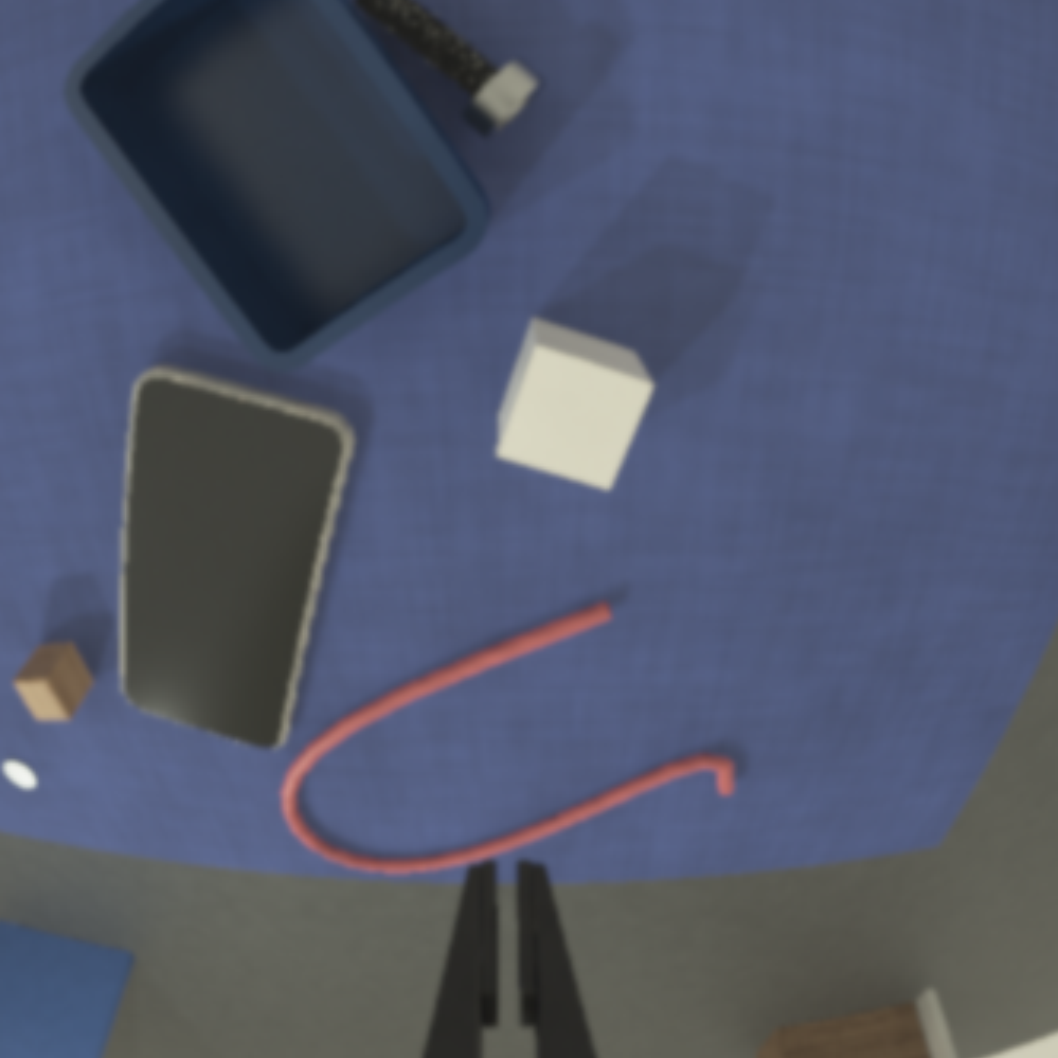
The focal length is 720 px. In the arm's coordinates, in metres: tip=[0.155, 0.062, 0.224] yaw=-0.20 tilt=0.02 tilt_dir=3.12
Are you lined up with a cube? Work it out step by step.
Cube: at (573, 405)
Where the gripper would land: (511, 467)
Error right in the image ~ 0.016 m
Error up in the image ~ 0.033 m
Image right, in the arm's axes = (cos(yaw), sin(yaw)) = (cos(-0.20), sin(-0.20)) = (0.980, -0.199)
Image up, in the arm's axes = (-sin(yaw), cos(yaw)) = (0.199, 0.980)
Move = error right * image right + error up * image up = 0.016 * (0.980, -0.199) + 0.033 * (0.199, 0.980) = (0.022, 0.029) m
New position = tip + move = (0.155, 0.062) + (0.022, 0.029) = (0.177, 0.091) m
Length of the move = sqrt(0.022**2 + 0.029**2) = 0.036 m
Lined up (within 0.02 m)? 0.036 >= 0.02, so no
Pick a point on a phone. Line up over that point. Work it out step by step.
Phone: at (223, 548)
Where the gripper would land: (511, 467)
Error right in the image ~ -0.099 m
Error up in the image ~ -0.024 m
Image right, in the arm's axes = (cos(yaw), sin(yaw)) = (cos(-0.20), sin(-0.20)) = (0.980, -0.199)
Image up, in the arm's axes = (-sin(yaw), cos(yaw)) = (0.199, 0.980)
Move = error right * image right + error up * image up = -0.099 * (0.980, -0.199) + (-0.024) * (0.199, 0.980) = (-0.102, -0.004) m
New position = tip + move = (0.155, 0.062) + (-0.102, -0.004) = (0.053, 0.058) m
Length of the move = sqrt((-0.102)**2 + (-0.004)**2) = 0.102 m
Lined up before moving (within 0.02 m)? 0.102 >= 0.02, so no
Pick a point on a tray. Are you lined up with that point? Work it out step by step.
Tray: at (274, 144)
Where the gripper would land: (511, 467)
Error right in the image ~ -0.065 m
Error up in the image ~ 0.105 m
Image right, in the arm's axes = (cos(yaw), sin(yaw)) = (cos(-0.20), sin(-0.20)) = (0.980, -0.199)
Image up, in the arm's axes = (-sin(yaw), cos(yaw)) = (0.199, 0.980)
Move = error right * image right + error up * image up = -0.065 * (0.980, -0.199) + 0.105 * (0.199, 0.980) = (-0.043, 0.116) m
New position = tip + move = (0.155, 0.062) + (-0.043, 0.116) = (0.112, 0.178) m
Length of the move = sqrt((-0.043)**2 + 0.116**2) = 0.124 m
Lined up (within 0.02 m)? 0.124 >= 0.02, so no
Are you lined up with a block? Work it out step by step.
Block: at (55, 681)
Where the gripper would land: (511, 467)
Error right in the image ~ -0.188 m
Error up in the image ~ -0.079 m
Image right, in the arm's axes = (cos(yaw), sin(yaw)) = (cos(-0.20), sin(-0.20)) = (0.980, -0.199)
Image up, in the arm's axes = (-sin(yaw), cos(yaw)) = (0.199, 0.980)
Move = error right * image right + error up * image up = -0.188 * (0.980, -0.199) + (-0.079) * (0.199, 0.980) = (-0.200, -0.040) m
New position = tip + move = (0.155, 0.062) + (-0.200, -0.040) = (-0.045, 0.022) m
Length of the move = sqrt((-0.200)**2 + (-0.040)**2) = 0.204 m
Lined up (within 0.02 m)? 0.204 >= 0.02, so no
